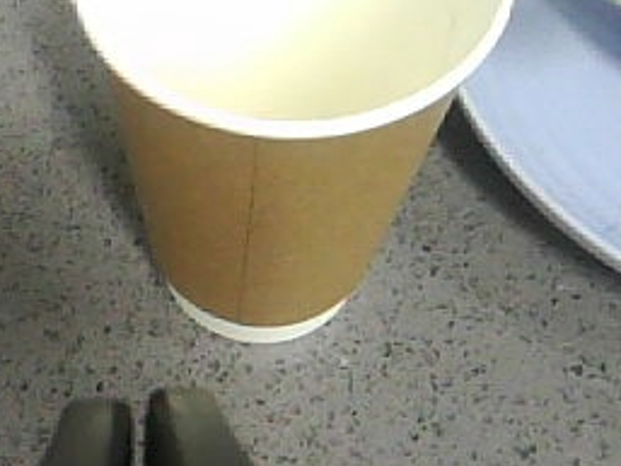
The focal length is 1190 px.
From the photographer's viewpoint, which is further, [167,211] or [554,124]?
[554,124]

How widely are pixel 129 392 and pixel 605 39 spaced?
18.2 centimetres

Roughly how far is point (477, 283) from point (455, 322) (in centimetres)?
1.4

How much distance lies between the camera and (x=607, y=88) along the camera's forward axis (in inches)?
14.51

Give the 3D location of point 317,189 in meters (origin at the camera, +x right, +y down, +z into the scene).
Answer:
(0.001, -0.009, 0.240)

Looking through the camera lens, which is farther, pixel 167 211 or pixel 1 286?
pixel 1 286

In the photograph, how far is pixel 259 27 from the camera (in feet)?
0.99

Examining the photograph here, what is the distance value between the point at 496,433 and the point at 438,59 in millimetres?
121

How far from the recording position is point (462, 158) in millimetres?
371

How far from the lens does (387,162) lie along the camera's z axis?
0.791 feet

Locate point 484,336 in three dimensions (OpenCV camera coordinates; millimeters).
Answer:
(47, 28, 343)

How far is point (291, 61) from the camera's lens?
306 millimetres

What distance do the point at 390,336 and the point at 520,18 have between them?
111 mm

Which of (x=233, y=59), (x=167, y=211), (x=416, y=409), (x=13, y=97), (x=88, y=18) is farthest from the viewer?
(x=13, y=97)

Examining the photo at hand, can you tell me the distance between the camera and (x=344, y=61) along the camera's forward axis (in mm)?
294

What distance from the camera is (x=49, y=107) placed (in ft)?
1.21

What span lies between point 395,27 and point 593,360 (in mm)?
120

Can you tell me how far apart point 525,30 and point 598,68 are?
24 millimetres

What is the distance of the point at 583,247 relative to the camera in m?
0.36

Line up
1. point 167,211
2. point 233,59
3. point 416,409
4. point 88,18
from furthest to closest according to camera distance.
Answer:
point 416,409 > point 233,59 > point 167,211 > point 88,18

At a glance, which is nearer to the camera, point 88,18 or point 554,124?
point 88,18

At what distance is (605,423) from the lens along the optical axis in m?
0.33

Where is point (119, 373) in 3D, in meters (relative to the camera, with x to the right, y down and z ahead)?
(-0.052, 0.039, 0.329)
